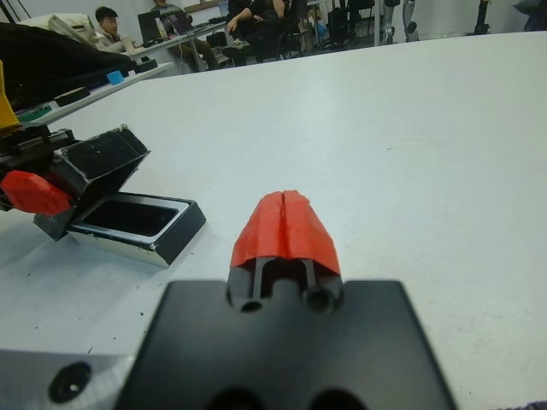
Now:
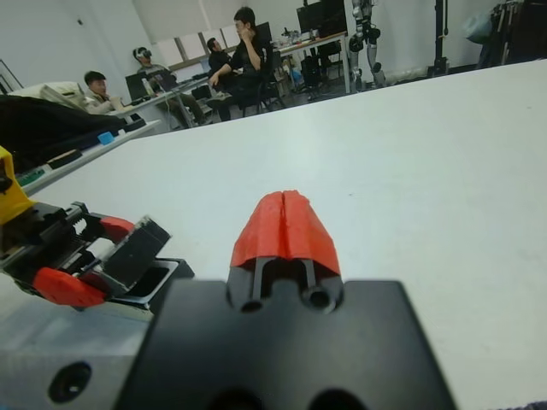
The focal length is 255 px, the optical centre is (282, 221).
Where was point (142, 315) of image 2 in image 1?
[147, 256]
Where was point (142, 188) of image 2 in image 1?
[151, 129]
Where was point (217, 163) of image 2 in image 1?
[233, 108]
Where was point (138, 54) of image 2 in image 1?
out of view
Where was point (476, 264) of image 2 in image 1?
out of view
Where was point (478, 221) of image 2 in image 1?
out of view
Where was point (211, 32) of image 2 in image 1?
out of view
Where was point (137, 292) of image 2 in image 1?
[140, 232]
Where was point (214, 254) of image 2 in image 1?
[228, 200]
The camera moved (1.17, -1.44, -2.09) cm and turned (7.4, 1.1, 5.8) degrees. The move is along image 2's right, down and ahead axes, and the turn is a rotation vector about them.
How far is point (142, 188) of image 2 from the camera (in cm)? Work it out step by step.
Match in image 1: (151, 129)
Lens distortion: small
With the camera's turn undone = (151, 129) rotated by (-7.4, -1.1, -5.8) degrees = (142, 177)
Disparity in y = 177 - 188 = -11 px
Pixels from centre = 177 - 221 = -44 px
Depth = (focal length * move down - pixels from centre * move ahead) / disparity = (255 * (-1.44) - (-44) * (-2.09)) / (-11) = (-367.2 - 91.96) / (-11) = -459.16 / (-11) = 41.7 cm
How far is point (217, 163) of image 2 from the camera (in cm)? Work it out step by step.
Match in image 1: (233, 108)
Lens distortion: small
With the camera's turn undone = (233, 108) rotated by (-7.4, -1.1, -5.8) degrees = (221, 150)
Disparity in y = 150 - 163 = -13 px
Pixels from centre = 150 - 221 = -71 px
Depth = (focal length * move down - pixels from centre * move ahead) / disparity = (255 * (-1.44) - (-71) * (-2.09)) / (-13) = (-367.2 - 148.39) / (-13) = -515.59 / (-13) = 39.7 cm
